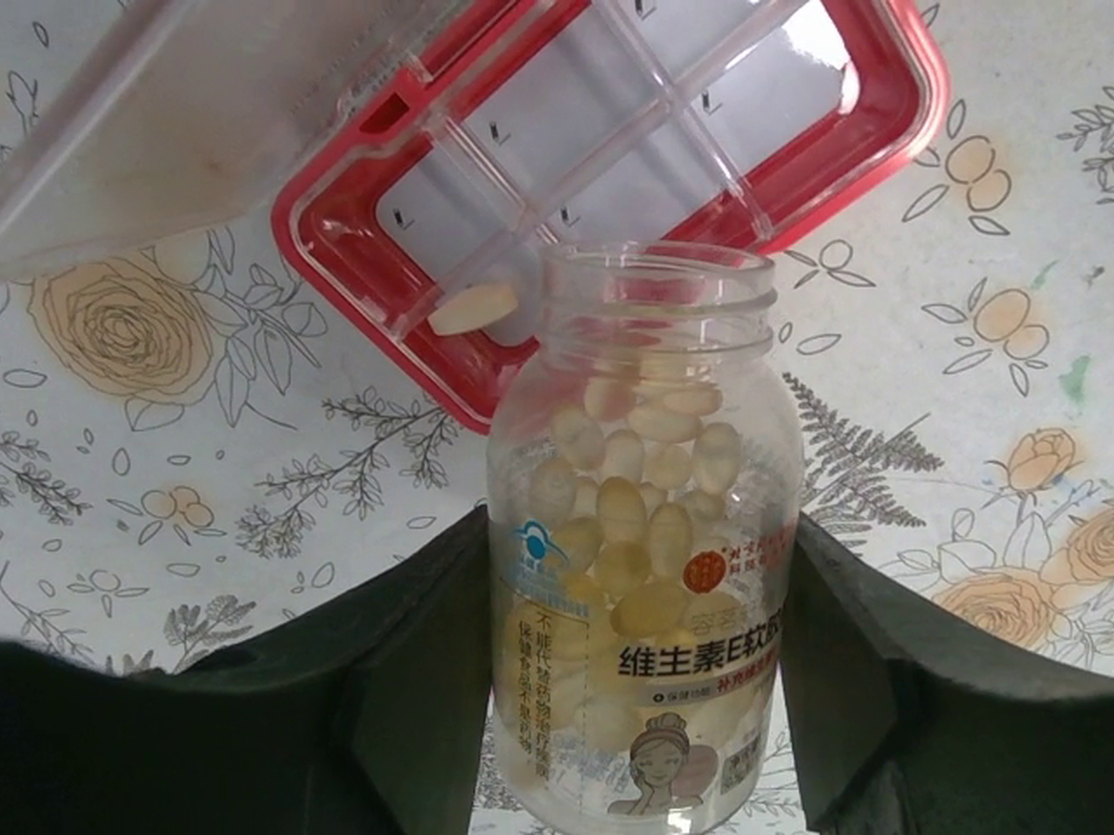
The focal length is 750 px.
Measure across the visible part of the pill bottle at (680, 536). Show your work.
Physical size ≈ 4.4 cm
Edges: (491, 540), (792, 535)
Apparent size = √((792 - 491)² + (540 - 535)²) = 301 px
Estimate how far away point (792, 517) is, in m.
0.112
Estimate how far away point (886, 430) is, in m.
0.183
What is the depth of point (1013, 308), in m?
0.166
